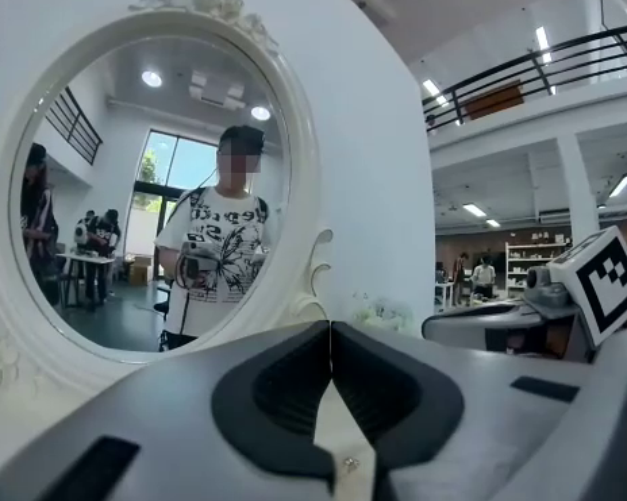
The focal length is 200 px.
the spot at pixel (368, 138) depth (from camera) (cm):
49
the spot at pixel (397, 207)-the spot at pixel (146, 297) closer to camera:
spot at pixel (146, 297)
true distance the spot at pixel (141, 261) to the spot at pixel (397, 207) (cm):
61
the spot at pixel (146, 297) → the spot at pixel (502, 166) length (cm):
362
